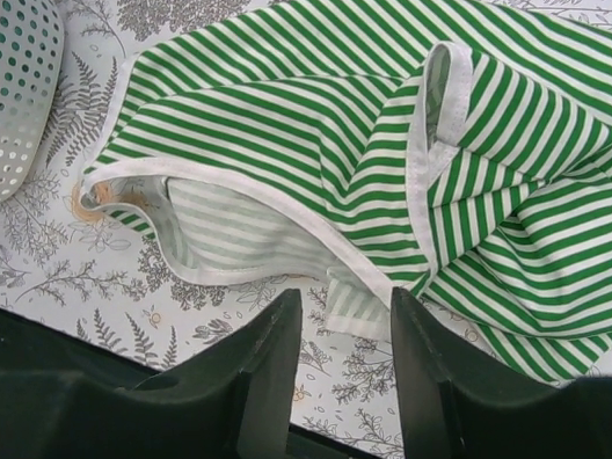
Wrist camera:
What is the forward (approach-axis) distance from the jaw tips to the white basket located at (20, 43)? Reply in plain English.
Approximately 0.25 metres.
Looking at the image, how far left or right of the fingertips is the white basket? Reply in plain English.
Looks like 0.24 metres to the left.
